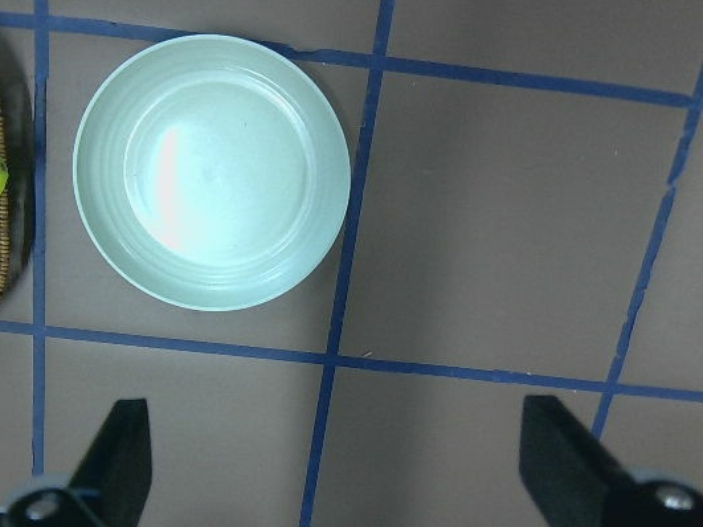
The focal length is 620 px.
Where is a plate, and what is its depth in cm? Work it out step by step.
Location: (213, 160)
Opposite edges: (73, 172), (348, 172)
Size in pixels = 348 - 73 = 275 px
Physical size ≈ 19.5 cm
Depth = focal length × physical size / size in pixels = 620 × 19.5 / 275 = 44.0 cm
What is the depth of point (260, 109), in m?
0.44
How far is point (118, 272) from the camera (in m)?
0.46
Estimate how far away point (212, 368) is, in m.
0.51
